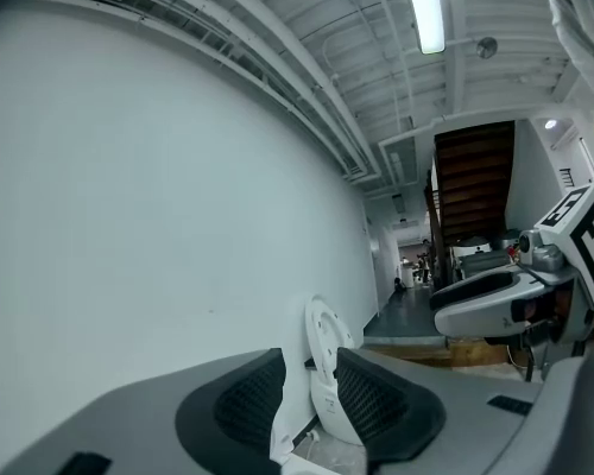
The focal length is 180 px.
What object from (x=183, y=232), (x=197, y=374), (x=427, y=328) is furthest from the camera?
(x=427, y=328)

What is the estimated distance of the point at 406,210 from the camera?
172.54 inches

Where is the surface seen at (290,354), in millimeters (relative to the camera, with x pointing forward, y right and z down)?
(960, -48, 713)

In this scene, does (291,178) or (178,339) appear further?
(291,178)

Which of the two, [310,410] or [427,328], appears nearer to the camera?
[310,410]

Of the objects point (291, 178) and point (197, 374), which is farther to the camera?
point (291, 178)

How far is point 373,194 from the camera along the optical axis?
354.5 cm

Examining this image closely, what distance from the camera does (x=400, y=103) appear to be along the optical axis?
63.03 inches

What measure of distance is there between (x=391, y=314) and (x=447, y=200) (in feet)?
6.93

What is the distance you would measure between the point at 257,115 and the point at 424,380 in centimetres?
166.6

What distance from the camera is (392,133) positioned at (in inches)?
81.87

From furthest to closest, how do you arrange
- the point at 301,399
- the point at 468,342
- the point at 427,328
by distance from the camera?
the point at 427,328 > the point at 468,342 > the point at 301,399

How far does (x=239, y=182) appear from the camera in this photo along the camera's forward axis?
3.319 feet

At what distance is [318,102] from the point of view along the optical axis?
1.38 m

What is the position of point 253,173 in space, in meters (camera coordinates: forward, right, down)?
(1.122, -0.277, -0.408)

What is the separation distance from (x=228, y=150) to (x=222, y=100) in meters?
0.42

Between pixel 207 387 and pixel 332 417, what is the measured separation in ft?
4.21

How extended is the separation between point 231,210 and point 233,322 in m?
0.56

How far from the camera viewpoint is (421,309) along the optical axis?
244.2cm

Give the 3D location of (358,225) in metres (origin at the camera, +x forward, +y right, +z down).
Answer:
(2.716, 0.951, -0.207)

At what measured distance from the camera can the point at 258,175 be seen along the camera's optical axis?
3.790 feet

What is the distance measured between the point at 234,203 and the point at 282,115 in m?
1.24

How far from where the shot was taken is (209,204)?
823 millimetres
